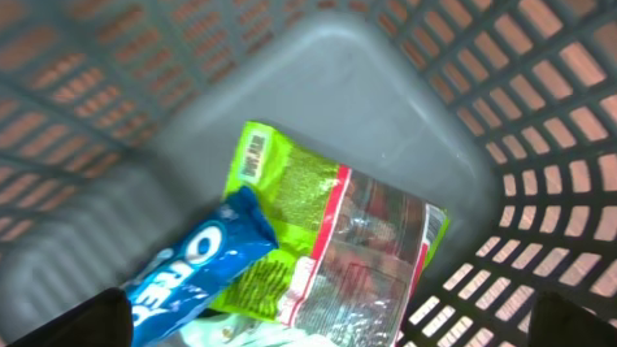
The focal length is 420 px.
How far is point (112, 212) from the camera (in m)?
0.32
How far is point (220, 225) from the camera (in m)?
0.29
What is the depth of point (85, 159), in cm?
27.5
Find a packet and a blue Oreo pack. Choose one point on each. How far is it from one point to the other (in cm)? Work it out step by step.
Packet: pixel (327, 286), depth ~ 28.9 cm
Blue Oreo pack: pixel (195, 268), depth ~ 27.5 cm
Difference across the image ~ 8.8 cm
Depth difference = 28.9 - 27.5 = 1.4 cm
Distance = sqrt(difference across the image**2 + depth difference**2) = sqrt(8.8**2 + 1.4**2) = 8.9 cm
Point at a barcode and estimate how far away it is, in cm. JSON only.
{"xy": [434, 221], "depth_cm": 32.3}
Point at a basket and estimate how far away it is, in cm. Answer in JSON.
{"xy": [498, 64], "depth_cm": 26.8}
